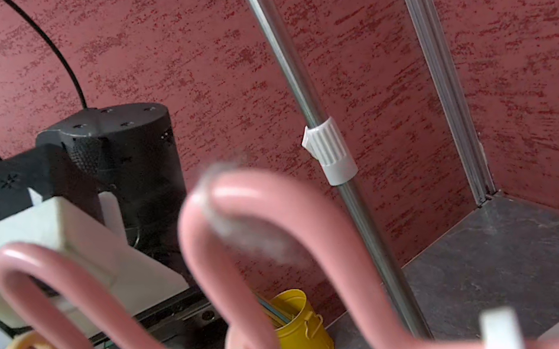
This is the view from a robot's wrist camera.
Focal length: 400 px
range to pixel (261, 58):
711 mm
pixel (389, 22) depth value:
762 mm
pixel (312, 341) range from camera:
663 mm
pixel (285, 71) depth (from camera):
307 mm
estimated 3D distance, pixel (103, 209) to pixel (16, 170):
28 mm
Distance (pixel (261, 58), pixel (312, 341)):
464 mm
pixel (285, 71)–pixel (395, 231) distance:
617 mm
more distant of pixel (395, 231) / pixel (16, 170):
pixel (395, 231)
